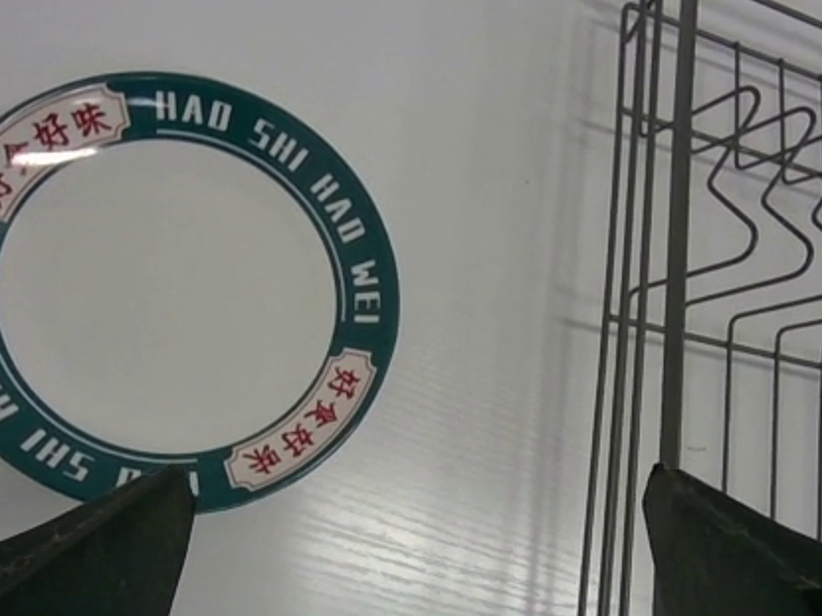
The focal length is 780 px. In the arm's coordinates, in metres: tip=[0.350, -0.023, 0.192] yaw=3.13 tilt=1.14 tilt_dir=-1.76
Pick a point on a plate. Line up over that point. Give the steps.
Plate: at (157, 272)
Where the gripper would land: (274, 535)
Offset right in the picture: about -0.052 m
Offset up in the picture: about 0.104 m
Picture right, in the arm's axes = (cos(yaw), sin(yaw)) = (cos(3.13), sin(3.13)) = (-1.000, 0.012)
Picture up, in the arm's axes = (-sin(yaw), cos(yaw)) = (-0.012, -1.000)
Move = offset right * picture right + offset up * picture up = -0.052 * (-1.000, 0.012) + 0.104 * (-0.012, -1.000) = (0.051, -0.105) m
New position = tip + move = (0.350, -0.023) + (0.051, -0.105) = (0.401, -0.128) m
Distance to move = sqrt(0.051^2 + (-0.105)^2) = 0.117 m
Lined up before the move (within 0.02 m)? 0.117 >= 0.02, so no
